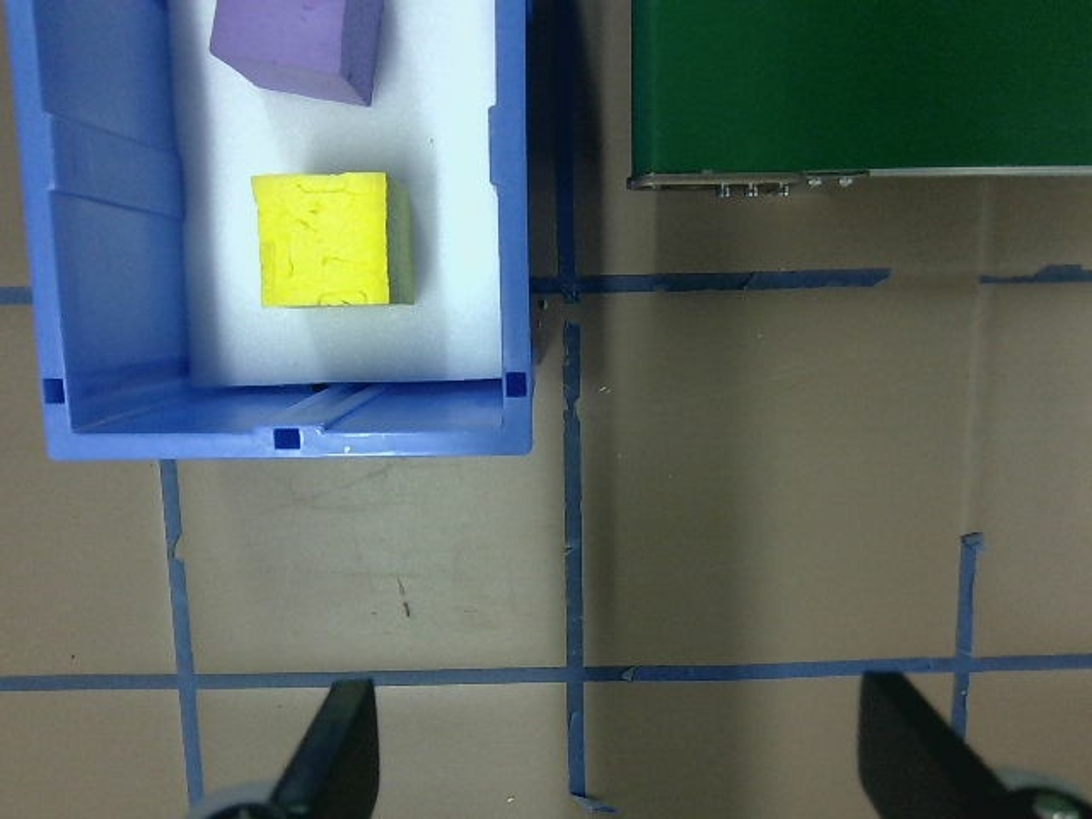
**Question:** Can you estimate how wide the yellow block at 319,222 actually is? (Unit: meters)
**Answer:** 0.059 meters

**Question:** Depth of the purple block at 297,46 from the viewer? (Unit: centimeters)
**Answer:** 34.8 centimeters

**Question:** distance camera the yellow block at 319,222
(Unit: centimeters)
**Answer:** 36.0 centimeters

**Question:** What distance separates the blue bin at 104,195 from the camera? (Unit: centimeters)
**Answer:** 34.8 centimeters

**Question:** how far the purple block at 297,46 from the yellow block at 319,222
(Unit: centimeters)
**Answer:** 7.6 centimeters

